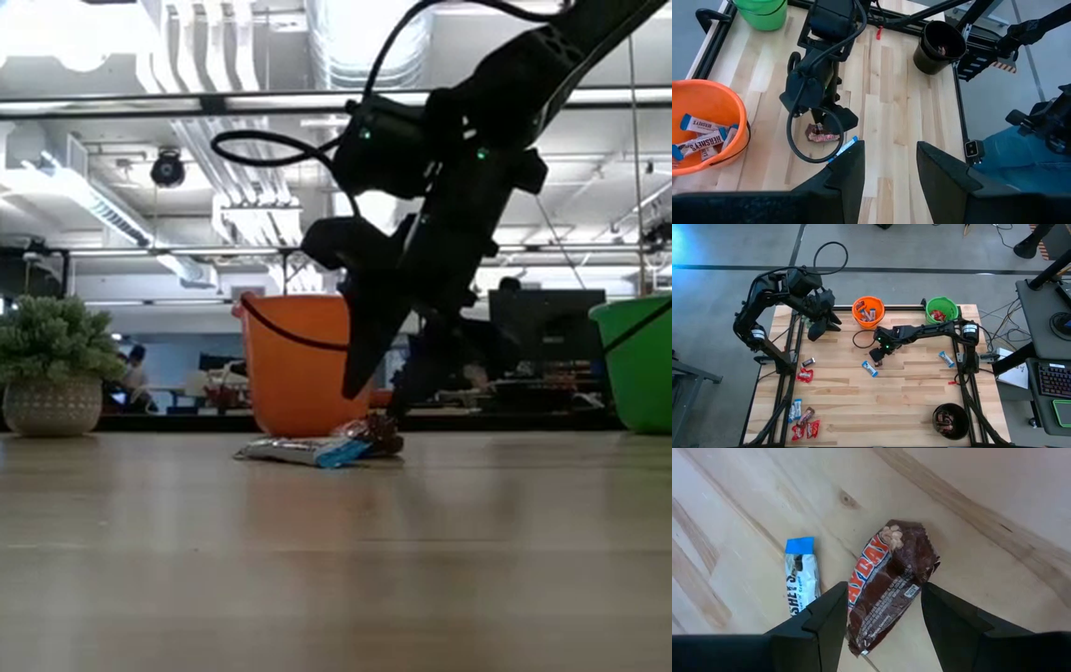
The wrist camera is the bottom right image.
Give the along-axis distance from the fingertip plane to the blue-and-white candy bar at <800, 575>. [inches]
1.8 inches

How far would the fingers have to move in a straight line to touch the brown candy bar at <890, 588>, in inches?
0.4 inches

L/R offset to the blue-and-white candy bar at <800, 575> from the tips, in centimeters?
Left by 6.4 centimeters

